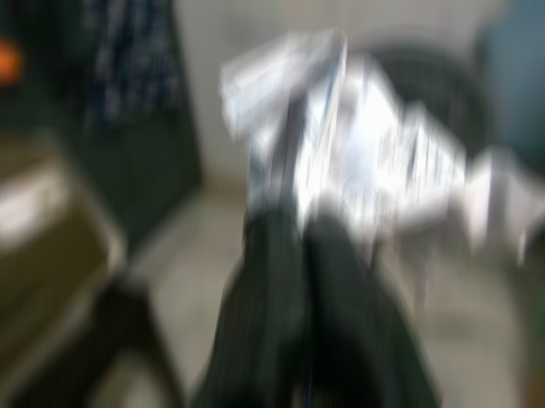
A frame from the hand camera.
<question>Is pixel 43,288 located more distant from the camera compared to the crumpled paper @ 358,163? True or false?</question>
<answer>True</answer>
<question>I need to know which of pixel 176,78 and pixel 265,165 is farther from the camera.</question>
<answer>Pixel 176,78</answer>
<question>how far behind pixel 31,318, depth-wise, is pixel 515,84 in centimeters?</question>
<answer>54.6 cm</answer>
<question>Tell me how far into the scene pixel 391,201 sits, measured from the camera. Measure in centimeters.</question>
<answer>11.7 cm</answer>
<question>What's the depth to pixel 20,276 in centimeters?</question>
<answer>37.2 cm</answer>
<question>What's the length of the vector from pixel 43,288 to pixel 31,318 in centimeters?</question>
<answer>3.3 cm</answer>
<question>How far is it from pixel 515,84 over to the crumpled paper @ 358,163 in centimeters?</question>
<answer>106.3 cm</answer>
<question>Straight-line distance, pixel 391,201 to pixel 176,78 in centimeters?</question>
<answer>115.1 cm</answer>
